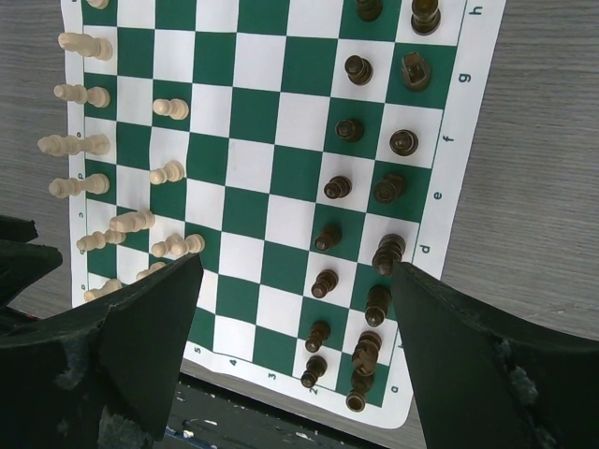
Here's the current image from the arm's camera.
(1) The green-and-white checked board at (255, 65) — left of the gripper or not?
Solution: yep
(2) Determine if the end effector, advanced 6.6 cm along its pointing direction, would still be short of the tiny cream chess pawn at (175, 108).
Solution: yep
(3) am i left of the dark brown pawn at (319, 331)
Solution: yep
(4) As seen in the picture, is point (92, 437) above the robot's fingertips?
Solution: Nope.
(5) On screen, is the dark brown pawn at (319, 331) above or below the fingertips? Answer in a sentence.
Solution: The dark brown pawn at (319, 331) appears below the fingertips in the picture.
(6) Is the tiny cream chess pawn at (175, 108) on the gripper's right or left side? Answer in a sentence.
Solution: Compared with the jaws, the tiny cream chess pawn at (175, 108) is off to the left.
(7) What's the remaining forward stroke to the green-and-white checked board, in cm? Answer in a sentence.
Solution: The axial distance from the jaws to the green-and-white checked board is 17.2 cm.
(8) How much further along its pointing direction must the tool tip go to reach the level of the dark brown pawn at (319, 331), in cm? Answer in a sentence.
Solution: Ignoring sideways offset, the dark brown pawn at (319, 331) is ahead of the fingertips along the gripper's axis by 3.3 cm.
